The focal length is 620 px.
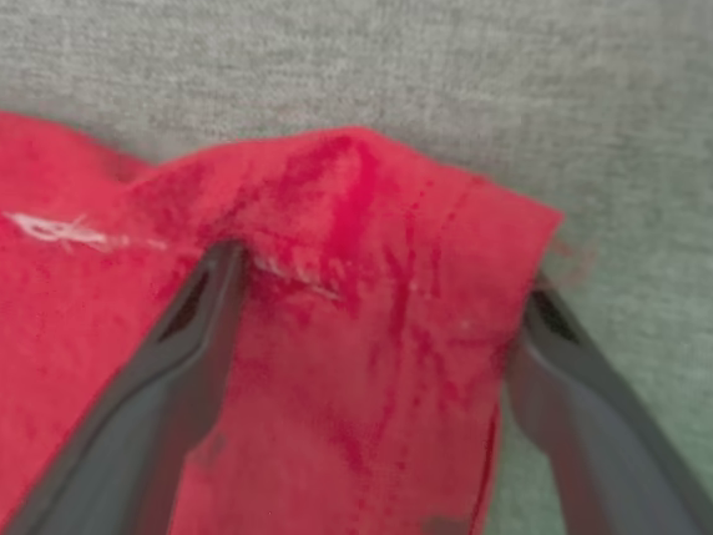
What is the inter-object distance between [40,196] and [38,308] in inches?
0.78

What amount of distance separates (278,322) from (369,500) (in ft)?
0.103

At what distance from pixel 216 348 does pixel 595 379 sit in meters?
0.051

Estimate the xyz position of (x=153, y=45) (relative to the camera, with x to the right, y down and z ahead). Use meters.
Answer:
(-0.035, -0.038, 0.100)

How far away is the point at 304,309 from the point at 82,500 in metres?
0.044

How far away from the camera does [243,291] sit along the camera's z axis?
10.0 cm

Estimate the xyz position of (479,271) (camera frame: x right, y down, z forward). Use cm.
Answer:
(1.7, 0.0, 8.5)

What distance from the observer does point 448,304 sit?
3.45 inches

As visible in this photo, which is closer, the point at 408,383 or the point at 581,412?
the point at 581,412

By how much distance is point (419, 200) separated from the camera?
3.41 inches

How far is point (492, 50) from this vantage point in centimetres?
9.2

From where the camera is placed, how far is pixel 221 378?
89 mm

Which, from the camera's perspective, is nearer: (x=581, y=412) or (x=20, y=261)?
(x=581, y=412)

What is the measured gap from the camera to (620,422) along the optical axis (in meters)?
0.072

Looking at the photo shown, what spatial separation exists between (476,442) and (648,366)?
2.8 centimetres

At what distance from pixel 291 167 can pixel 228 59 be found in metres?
0.023

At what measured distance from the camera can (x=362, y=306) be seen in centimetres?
9.6

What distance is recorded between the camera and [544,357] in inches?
3.15

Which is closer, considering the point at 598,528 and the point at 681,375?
the point at 598,528

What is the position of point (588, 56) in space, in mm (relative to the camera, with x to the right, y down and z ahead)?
(35, -32, 90)

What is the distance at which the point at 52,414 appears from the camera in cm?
10.7
